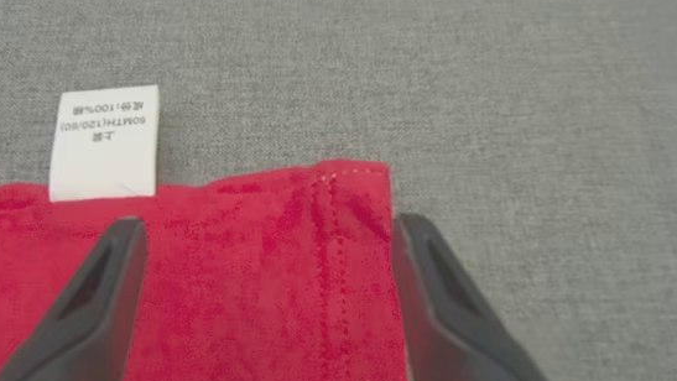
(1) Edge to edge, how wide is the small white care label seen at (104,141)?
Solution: approx. 2.5 cm
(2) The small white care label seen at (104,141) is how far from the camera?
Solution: approx. 14.8 cm
